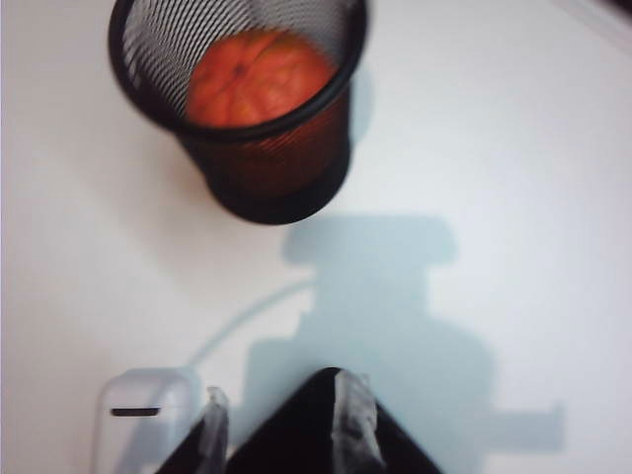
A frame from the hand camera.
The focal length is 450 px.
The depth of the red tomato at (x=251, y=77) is 17.5cm.
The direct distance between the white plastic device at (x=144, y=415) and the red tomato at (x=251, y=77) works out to 15.2cm.
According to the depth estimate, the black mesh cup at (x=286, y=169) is 18.6cm from the camera.
